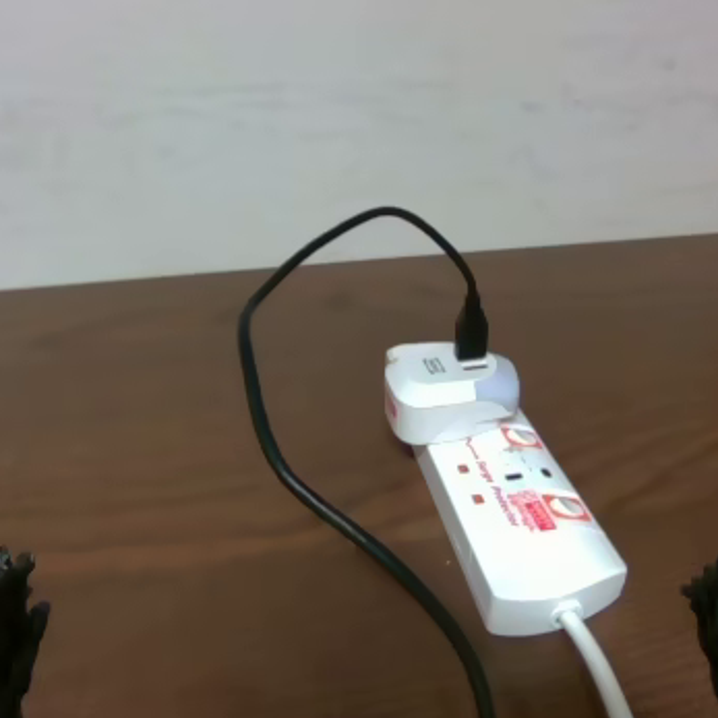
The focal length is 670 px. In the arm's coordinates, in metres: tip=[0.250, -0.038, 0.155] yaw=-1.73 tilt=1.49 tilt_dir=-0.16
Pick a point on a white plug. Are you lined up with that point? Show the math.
White plug: pixel (445, 390)
Spot straight below the gripper: below the picture
Offset right in the picture ≈ 0.042 m
Offset up in the picture ≈ 0.228 m
Picture right, in the arm's axes = (cos(yaw), sin(yaw)) = (cos(-1.73), sin(-1.73)) = (-0.159, -0.987)
Picture up, in the arm's axes = (-sin(yaw), cos(yaw)) = (0.987, -0.159)
Move = offset right × picture right + offset up × picture up = 0.042 × (-0.159, -0.987) + 0.228 × (0.987, -0.159) = (0.218, -0.078) m
Goal = tip + move = (0.250, -0.038) + (0.218, -0.078) = (0.468, -0.116) m
Length of the move = √(0.218² + (-0.078)²) = 0.232 m
Lined up (within 0.02 m)? 0.232 ≥ 0.02, so no
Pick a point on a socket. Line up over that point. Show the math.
Socket: pixel (528, 526)
Spot straight below the gripper: below the picture
Offset right in the picture ≈ 0.071 m
Offset up in the picture ≈ 0.157 m
Picture right, in the arm's axes = (cos(yaw), sin(yaw)) = (cos(-1.73), sin(-1.73)) = (-0.159, -0.987)
Picture up, in the arm's axes = (-sin(yaw), cos(yaw)) = (0.987, -0.159)
Move = offset right × picture right + offset up × picture up = 0.071 × (-0.159, -0.987) + 0.157 × (0.987, -0.159) = (0.144, -0.095) m
Goal = tip + move = (0.250, -0.038) + (0.144, -0.095) = (0.394, -0.133) m
Length of the move = √(0.144² + (-0.095)²) = 0.173 m
Lined up to begin with (within 0.02 m)? 0.173 ≥ 0.02, so no
